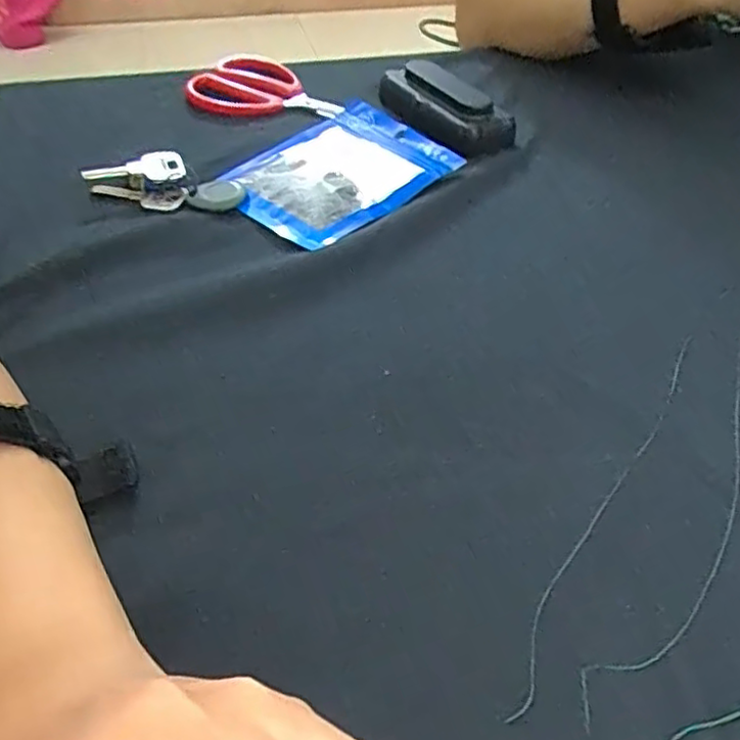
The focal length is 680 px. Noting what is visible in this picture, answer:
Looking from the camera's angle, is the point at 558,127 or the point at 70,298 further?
the point at 558,127

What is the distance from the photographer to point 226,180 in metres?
0.401

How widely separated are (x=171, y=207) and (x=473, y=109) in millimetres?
208

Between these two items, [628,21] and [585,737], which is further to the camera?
[628,21]

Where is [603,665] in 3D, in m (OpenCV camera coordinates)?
(0.076, 0.097, 0.223)

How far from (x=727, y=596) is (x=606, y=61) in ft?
1.303

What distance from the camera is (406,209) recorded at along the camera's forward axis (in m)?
0.399

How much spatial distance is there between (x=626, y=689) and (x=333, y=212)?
0.902 feet

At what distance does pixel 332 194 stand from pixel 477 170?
102 mm

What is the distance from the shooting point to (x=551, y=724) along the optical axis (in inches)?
8.26

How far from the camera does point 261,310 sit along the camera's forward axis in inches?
13.70

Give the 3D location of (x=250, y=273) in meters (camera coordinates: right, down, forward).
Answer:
(-0.061, -0.050, 0.353)

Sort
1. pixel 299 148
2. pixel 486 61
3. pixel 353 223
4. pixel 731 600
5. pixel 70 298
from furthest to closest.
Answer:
pixel 486 61
pixel 299 148
pixel 353 223
pixel 70 298
pixel 731 600

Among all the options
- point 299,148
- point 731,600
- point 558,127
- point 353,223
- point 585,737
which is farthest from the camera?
point 558,127

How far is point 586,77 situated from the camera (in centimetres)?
50.2

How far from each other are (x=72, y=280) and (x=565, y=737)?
29.5cm

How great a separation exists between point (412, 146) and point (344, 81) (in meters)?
0.206

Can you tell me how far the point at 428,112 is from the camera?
46.7cm

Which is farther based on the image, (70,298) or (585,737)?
(70,298)

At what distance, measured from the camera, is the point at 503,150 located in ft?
1.483

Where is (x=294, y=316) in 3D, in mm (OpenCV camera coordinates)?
(-38, -27, 348)

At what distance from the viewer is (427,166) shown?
1.380 ft

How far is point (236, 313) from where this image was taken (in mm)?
343
